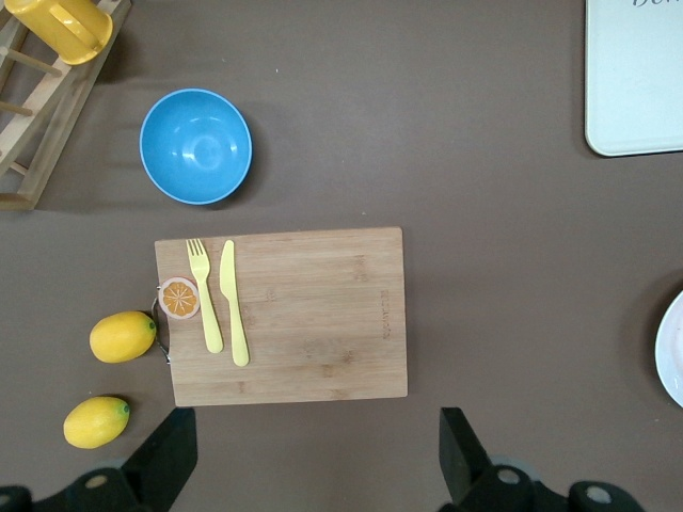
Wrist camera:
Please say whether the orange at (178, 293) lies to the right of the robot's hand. no
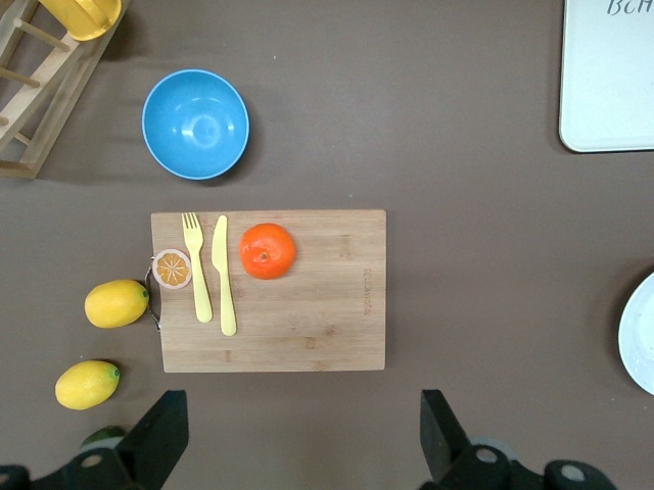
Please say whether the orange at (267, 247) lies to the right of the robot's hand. no
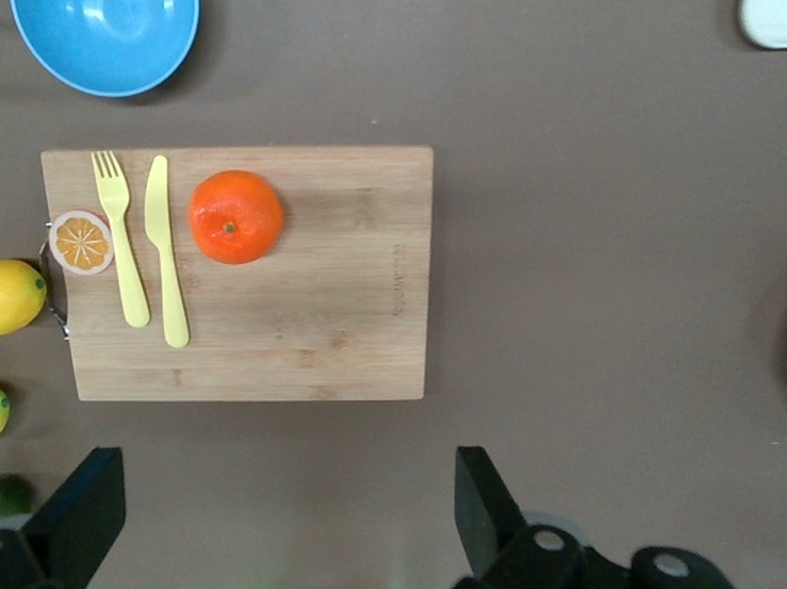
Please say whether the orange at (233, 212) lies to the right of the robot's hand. no
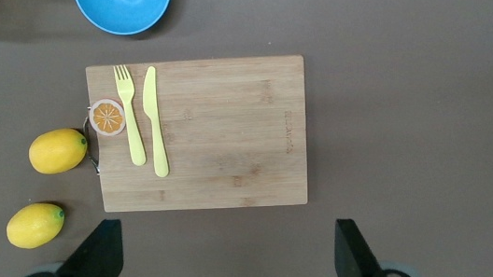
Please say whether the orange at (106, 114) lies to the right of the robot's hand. no
